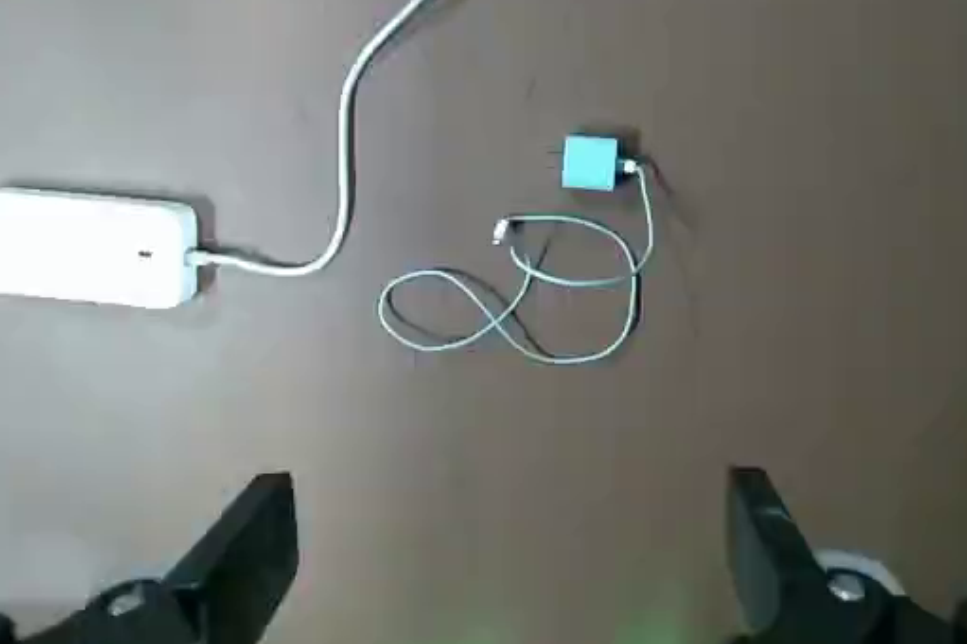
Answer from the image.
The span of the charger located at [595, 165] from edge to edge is 4.9cm.
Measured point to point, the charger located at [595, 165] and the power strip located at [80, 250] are 43.8cm apart.
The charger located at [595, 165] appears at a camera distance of 59.1cm.
